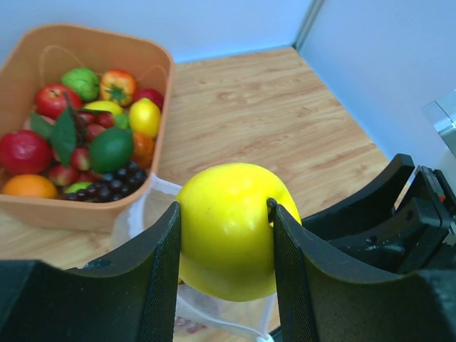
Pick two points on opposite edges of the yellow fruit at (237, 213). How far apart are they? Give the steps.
True size ~ 7.0 cm
Endpoints: (236, 163), (241, 300)
Size in the image = sqrt((241 - 236)**2 + (300 - 163)**2) = 137 px
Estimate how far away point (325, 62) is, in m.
0.949
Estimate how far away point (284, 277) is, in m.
0.107
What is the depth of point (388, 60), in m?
0.767
